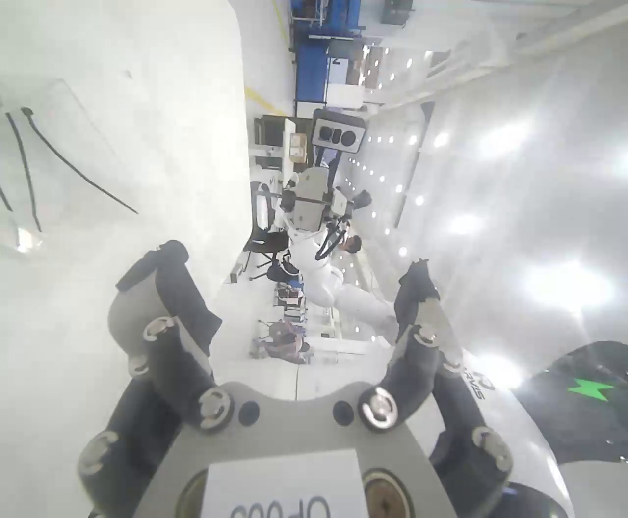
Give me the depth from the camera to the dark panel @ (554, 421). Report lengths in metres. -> 0.41 m
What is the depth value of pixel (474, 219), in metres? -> 4.08 m
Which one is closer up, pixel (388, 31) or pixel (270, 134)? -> pixel (270, 134)
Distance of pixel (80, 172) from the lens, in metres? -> 0.21 m
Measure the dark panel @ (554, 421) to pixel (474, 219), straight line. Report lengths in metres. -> 4.70 m
